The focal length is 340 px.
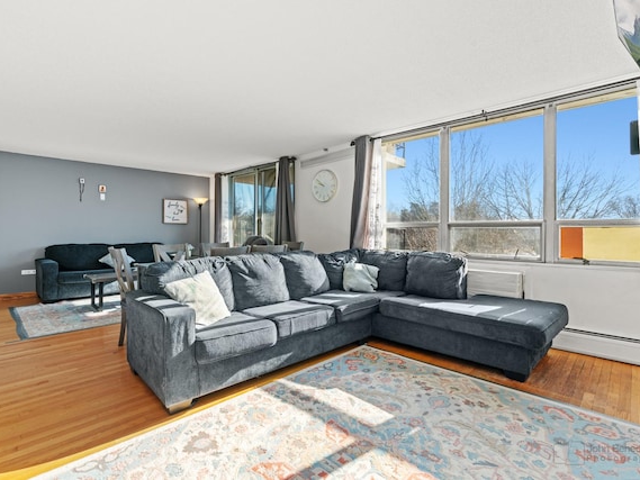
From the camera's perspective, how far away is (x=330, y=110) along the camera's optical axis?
152 inches

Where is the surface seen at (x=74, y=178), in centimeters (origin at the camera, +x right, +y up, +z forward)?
(-449, 113, 623)

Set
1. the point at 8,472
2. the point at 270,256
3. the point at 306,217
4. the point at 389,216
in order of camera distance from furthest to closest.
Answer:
the point at 306,217 → the point at 389,216 → the point at 270,256 → the point at 8,472

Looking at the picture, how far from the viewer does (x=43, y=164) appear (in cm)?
593

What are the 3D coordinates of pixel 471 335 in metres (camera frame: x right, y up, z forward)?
(1.25, -0.79, 2.82)

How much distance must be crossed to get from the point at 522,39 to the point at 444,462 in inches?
107

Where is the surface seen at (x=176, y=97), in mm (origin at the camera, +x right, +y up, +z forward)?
(-1449, 1436, 3428)

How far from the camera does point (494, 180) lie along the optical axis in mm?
3893

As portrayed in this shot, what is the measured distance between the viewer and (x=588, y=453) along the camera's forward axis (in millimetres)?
1761

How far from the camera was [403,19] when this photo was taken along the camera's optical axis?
2179 millimetres

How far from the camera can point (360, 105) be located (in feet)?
12.1

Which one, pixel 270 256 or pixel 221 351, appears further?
pixel 270 256

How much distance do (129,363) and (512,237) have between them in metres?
3.90

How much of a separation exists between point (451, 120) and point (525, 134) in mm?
819

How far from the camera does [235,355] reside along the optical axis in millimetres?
2337

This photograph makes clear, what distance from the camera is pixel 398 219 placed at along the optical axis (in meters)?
4.76

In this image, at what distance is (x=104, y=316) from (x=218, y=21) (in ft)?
13.0

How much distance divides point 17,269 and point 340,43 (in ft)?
21.2

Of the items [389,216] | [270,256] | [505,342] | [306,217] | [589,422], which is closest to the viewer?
[589,422]

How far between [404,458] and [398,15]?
2530 millimetres

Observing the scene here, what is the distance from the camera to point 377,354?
3.13m

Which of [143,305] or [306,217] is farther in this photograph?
[306,217]
